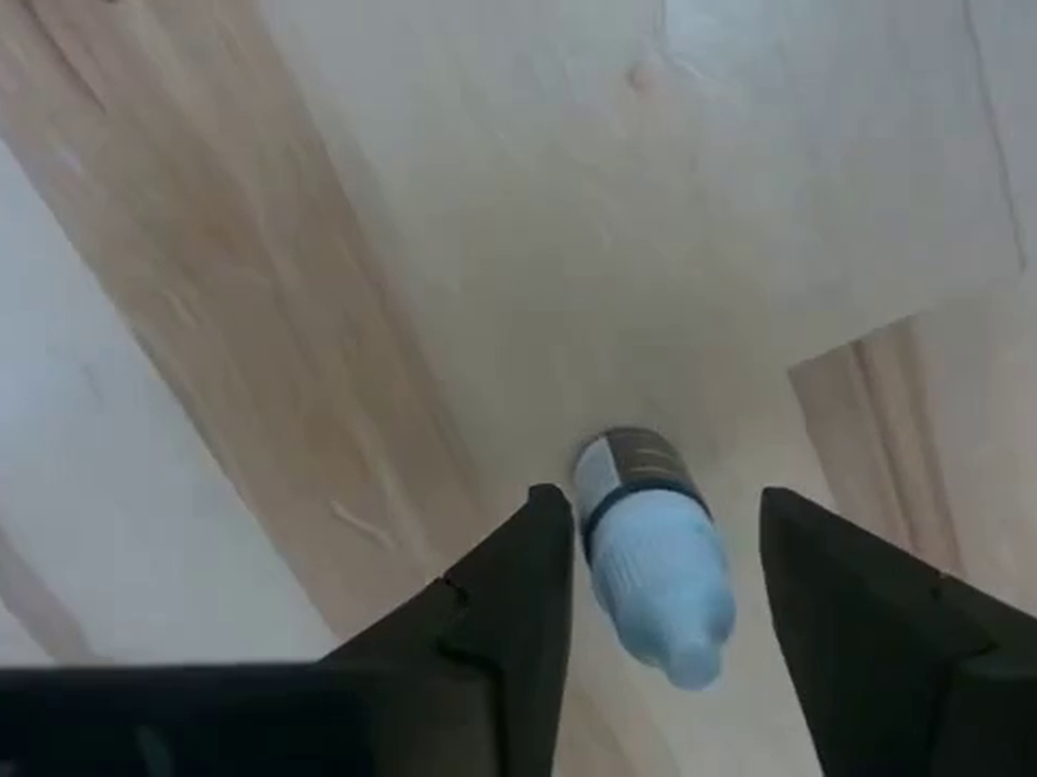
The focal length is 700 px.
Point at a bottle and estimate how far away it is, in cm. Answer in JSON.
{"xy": [653, 542], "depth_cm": 9.0}
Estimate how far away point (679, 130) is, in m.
0.106
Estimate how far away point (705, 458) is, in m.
0.122
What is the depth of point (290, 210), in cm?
10.4
